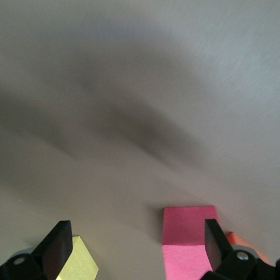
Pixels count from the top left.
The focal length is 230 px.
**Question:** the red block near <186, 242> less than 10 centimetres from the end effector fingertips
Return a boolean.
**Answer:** True

